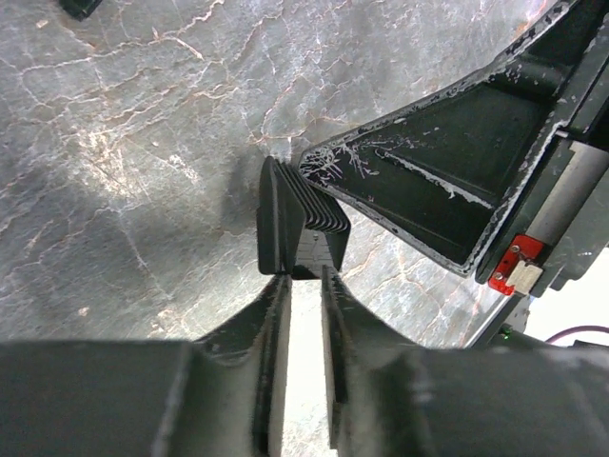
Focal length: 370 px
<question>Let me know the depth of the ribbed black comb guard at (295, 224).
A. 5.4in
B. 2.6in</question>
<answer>A</answer>
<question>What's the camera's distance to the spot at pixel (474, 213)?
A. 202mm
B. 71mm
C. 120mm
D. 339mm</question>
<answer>C</answer>
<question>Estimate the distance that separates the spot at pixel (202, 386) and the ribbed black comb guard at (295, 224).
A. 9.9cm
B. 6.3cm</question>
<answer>A</answer>
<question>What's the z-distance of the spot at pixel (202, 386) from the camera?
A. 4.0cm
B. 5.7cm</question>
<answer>A</answer>
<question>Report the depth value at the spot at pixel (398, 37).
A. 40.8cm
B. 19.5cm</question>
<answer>B</answer>
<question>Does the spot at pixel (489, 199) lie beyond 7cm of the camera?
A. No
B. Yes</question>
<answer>B</answer>
